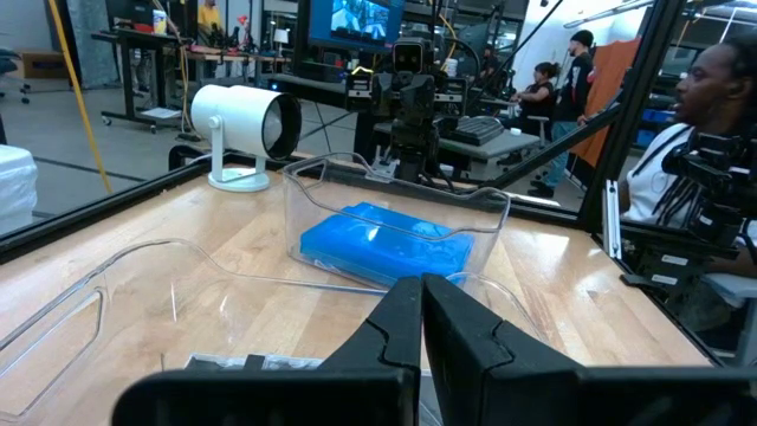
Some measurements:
Tell the distance of the fingers tips to the blue case @ column 369, row 250. Answer in cm. A rough figure will do. -> 34
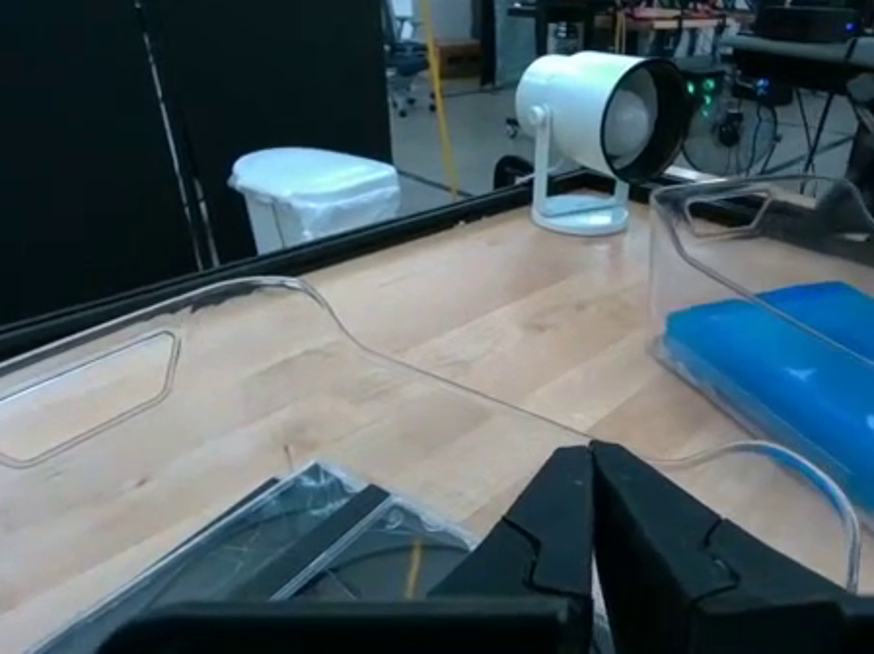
Tell the distance of the fingers tips to the blue case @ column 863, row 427. Answer in cm. A rough figure will do. -> 28
